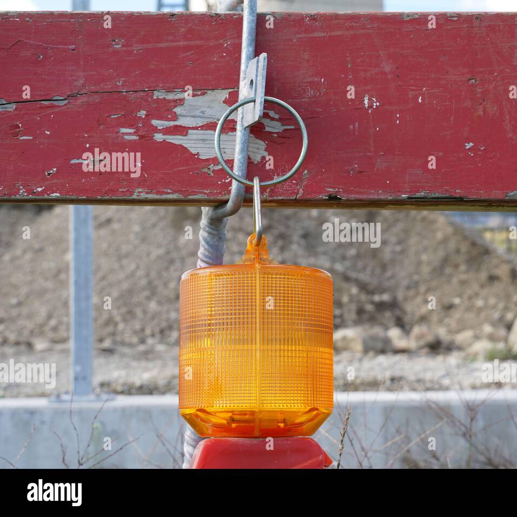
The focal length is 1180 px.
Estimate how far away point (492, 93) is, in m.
1.391
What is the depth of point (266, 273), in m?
1.217
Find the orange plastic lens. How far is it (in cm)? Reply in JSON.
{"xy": [256, 348], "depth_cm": 120.1}
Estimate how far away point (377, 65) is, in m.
1.395
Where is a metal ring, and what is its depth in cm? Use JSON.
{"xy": [274, 179], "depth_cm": 129.2}
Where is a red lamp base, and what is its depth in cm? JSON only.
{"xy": [260, 453], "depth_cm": 122.0}
